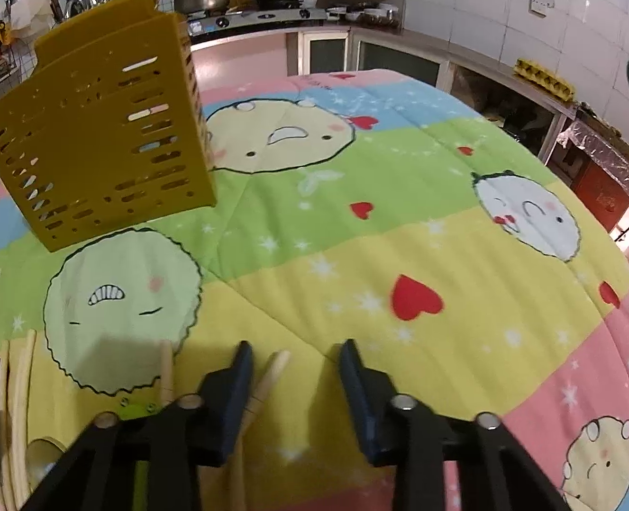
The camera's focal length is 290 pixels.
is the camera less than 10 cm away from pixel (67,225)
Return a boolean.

False

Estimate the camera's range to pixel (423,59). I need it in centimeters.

99.0 cm

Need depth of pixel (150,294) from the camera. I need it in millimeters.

140 mm

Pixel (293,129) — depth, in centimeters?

24.1 cm

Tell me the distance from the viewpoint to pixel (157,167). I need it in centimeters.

15.7 cm

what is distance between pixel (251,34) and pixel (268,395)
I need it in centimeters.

121.8 cm

